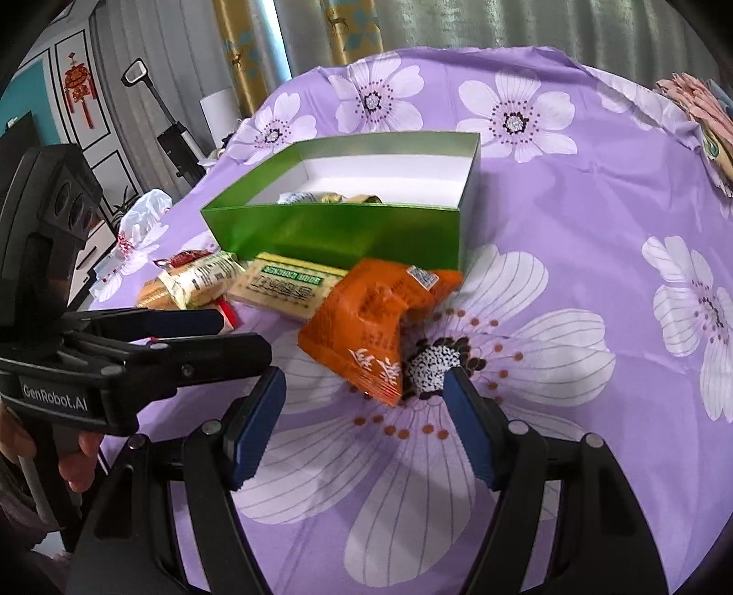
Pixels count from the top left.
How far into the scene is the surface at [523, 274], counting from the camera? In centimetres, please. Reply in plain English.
It's about 20.2 cm away.

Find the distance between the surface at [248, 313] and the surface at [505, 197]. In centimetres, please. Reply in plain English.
It's about 30.0 cm.

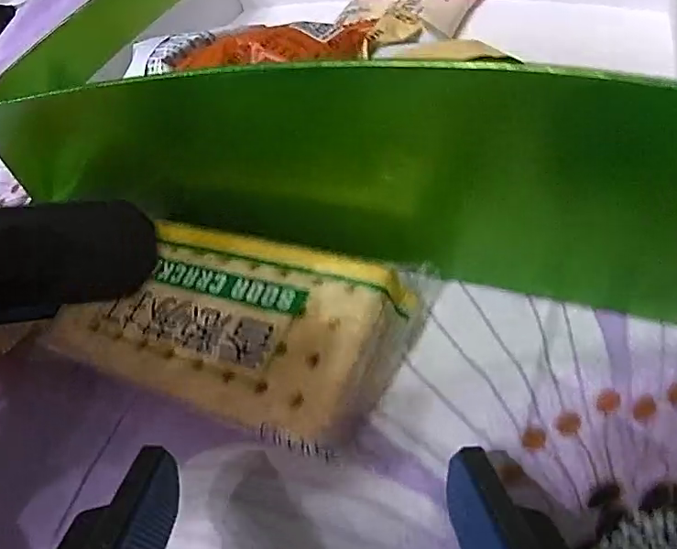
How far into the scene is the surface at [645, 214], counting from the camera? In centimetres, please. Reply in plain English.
It's about 11.0 cm away.

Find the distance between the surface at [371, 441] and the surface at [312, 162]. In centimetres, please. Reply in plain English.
It's about 7.2 cm.

